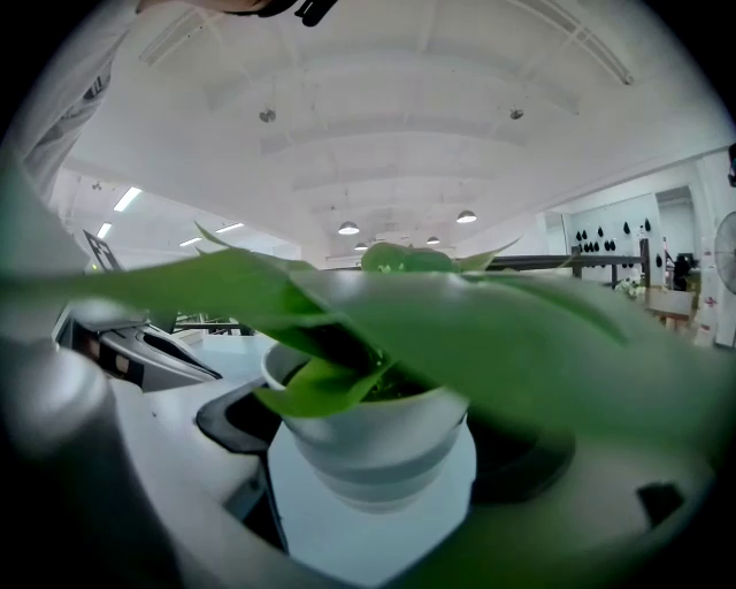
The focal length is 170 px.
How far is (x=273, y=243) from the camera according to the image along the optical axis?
5.149 meters

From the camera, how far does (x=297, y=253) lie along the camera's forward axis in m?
5.344

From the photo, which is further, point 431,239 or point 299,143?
point 431,239

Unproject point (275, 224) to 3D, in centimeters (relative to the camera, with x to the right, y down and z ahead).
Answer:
(-230.6, -155.0, 359.4)

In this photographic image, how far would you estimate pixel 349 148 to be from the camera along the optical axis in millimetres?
2902

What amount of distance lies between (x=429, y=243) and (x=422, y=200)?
7.086 ft

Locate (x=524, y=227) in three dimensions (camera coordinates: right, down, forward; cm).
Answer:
(360.3, -153.5, 324.8)

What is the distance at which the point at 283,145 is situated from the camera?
2.473 meters

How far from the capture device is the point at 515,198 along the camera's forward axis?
3.246 metres

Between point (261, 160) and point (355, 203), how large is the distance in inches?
116.32

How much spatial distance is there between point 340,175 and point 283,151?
1467mm

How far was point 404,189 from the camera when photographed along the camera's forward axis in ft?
14.626

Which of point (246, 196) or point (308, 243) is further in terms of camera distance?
point (308, 243)

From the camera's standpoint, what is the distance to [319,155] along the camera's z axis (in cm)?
297.4

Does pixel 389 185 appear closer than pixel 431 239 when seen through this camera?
Yes

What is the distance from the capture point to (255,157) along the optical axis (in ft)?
7.930

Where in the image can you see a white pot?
(374, 444)

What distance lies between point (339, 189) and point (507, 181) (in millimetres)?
4376
